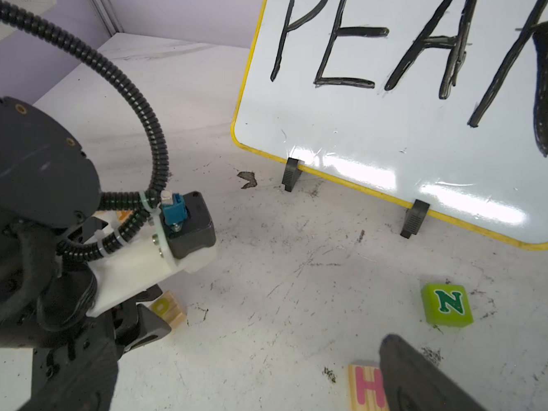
Robot, how far forward along the gripper's pointing direction is the block at (x=445, y=298) from your fingertips?
A. 83 mm B. 118 mm
Answer:
B
Exercise: find the lateral displacement from the fingertips to the block at (x=445, y=298).
A. right 174 mm B. left 174 mm
Answer:
A
how much to nudge the hand left or right for the whiteboard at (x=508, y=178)
A. right 234 mm B. left 234 mm
Answer:
A
Question for the scene: gripper goes 300 mm ahead in its facing direction — is the whiteboard still beyond it?
A. No B. Yes
Answer:
A
